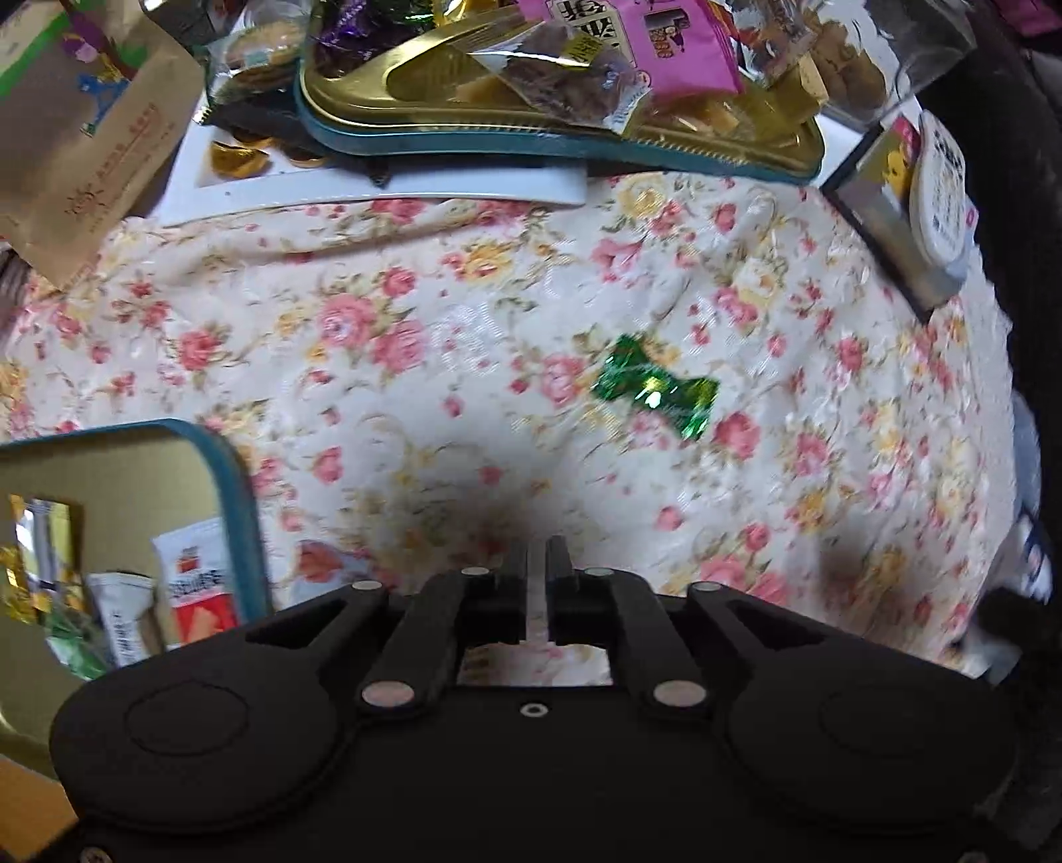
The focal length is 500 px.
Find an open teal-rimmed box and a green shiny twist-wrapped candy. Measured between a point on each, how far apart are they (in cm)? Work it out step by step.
Open teal-rimmed box: pixel (233, 492), depth ≈ 17.8 cm
Green shiny twist-wrapped candy: pixel (654, 392), depth ≈ 22.5 cm
Difference in the image plane ≈ 18.6 cm
Depth difference = 22.5 - 17.8 = 4.7 cm
Total distance = sqrt(difference in the image plane^2 + depth difference^2) = sqrt(18.6^2 + 4.7^2) = 19.2 cm
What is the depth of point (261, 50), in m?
0.16
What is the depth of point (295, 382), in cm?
20.5
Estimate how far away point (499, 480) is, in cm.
21.6
